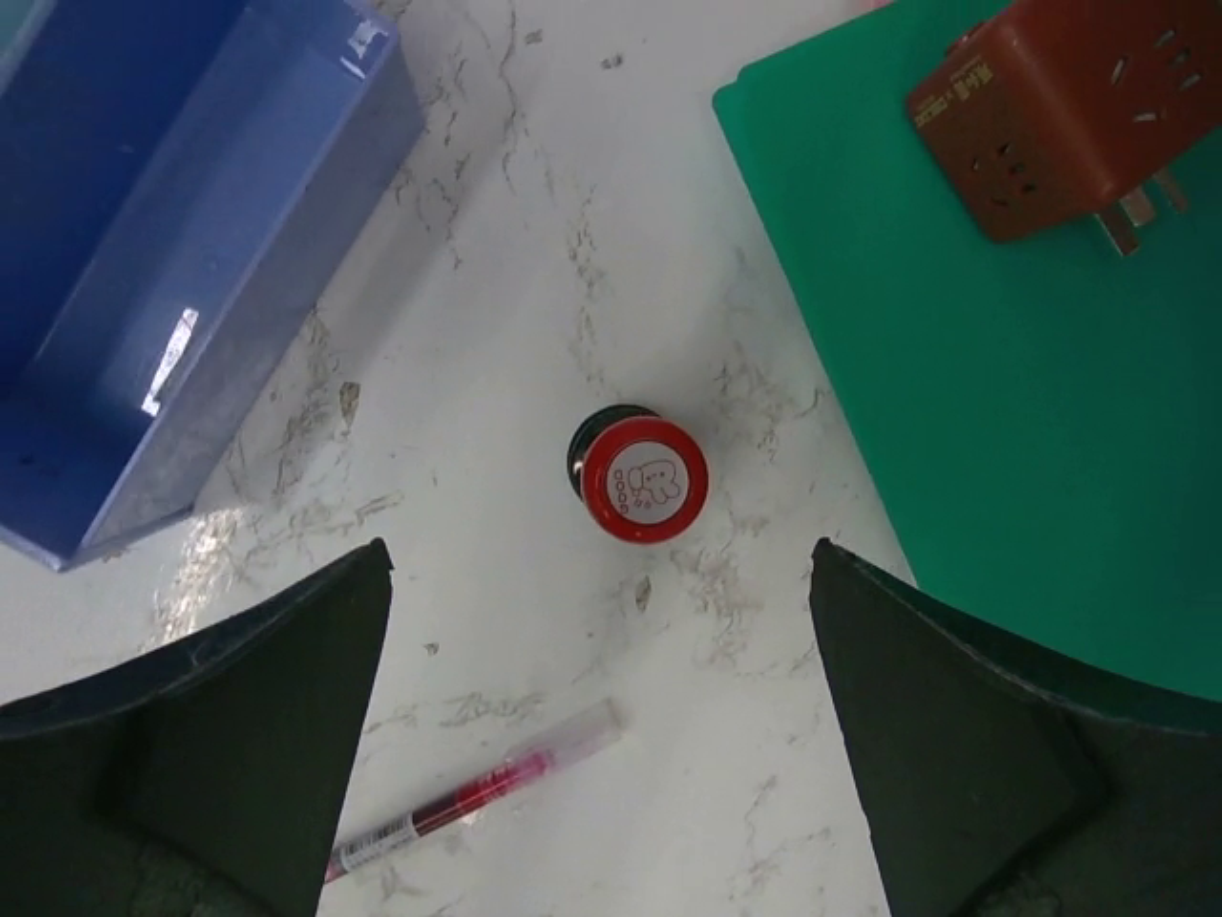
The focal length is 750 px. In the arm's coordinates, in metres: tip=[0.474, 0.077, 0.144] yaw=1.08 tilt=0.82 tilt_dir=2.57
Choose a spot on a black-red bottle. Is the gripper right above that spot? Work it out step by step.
Black-red bottle: at (640, 480)
Where the gripper would land: (573, 500)
Gap right in the picture: about 0.016 m
Gap up in the picture: about 0.012 m
Picture right, in the arm's axes = (cos(yaw), sin(yaw)) = (cos(1.08), sin(1.08)) = (0.471, 0.882)
Picture up, in the arm's axes = (-sin(yaw), cos(yaw)) = (-0.882, 0.471)
Move = gap right * picture right + gap up * picture up = 0.016 * (0.471, 0.882) + 0.012 * (-0.882, 0.471) = (-0.003, 0.020) m
Target = tip + move = (0.474, 0.077) + (-0.003, 0.020) = (0.471, 0.097) m
Length of the move = sqrt((-0.003)^2 + 0.020^2) = 0.02022 m
Lined up (within 0.02 m)? 0.02022 >= 0.02, so no
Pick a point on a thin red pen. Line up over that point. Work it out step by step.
Thin red pen: at (468, 791)
Where the gripper would land: (573, 500)
Gap right in the picture: about -0.040 m
Gap up in the picture: about -0.108 m
Picture right, in the arm's axes = (cos(yaw), sin(yaw)) = (cos(1.08), sin(1.08)) = (0.471, 0.882)
Picture up, in the arm's axes = (-sin(yaw), cos(yaw)) = (-0.882, 0.471)
Move = gap right * picture right + gap up * picture up = -0.040 * (0.471, 0.882) + (-0.108) * (-0.882, 0.471) = (0.076, -0.086) m
Target = tip + move = (0.474, 0.077) + (0.076, -0.086) = (0.550, -0.009) m
Length of the move = sqrt(0.076^2 + (-0.086)^2) = 0.115 m
Already lined up (within 0.02 m)? 0.115 >= 0.02, so no
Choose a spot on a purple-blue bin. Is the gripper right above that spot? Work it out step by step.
Purple-blue bin: at (174, 247)
Where the gripper would land: (573, 500)
Gap right in the picture: about -0.137 m
Gap up in the picture: about 0.090 m
Picture right, in the arm's axes = (cos(yaw), sin(yaw)) = (cos(1.08), sin(1.08)) = (0.471, 0.882)
Picture up, in the arm's axes = (-sin(yaw), cos(yaw)) = (-0.882, 0.471)
Move = gap right * picture right + gap up * picture up = -0.137 * (0.471, 0.882) + 0.090 * (-0.882, 0.471) = (-0.144, -0.078) m
Target = tip + move = (0.474, 0.077) + (-0.144, -0.078) = (0.330, -0.001) m
Length of the move = sqrt((-0.144)^2 + (-0.078)^2) = 0.164 m
Lined up (within 0.02 m)? 0.164 >= 0.02, so no
